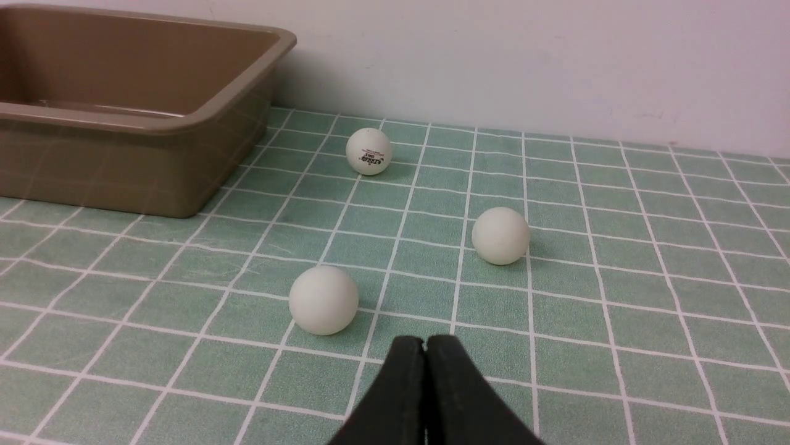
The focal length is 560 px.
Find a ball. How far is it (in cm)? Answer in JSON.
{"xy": [500, 229], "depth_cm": 37.8}
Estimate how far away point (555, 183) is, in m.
0.503
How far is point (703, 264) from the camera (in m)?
0.416
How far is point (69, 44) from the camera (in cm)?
53.7
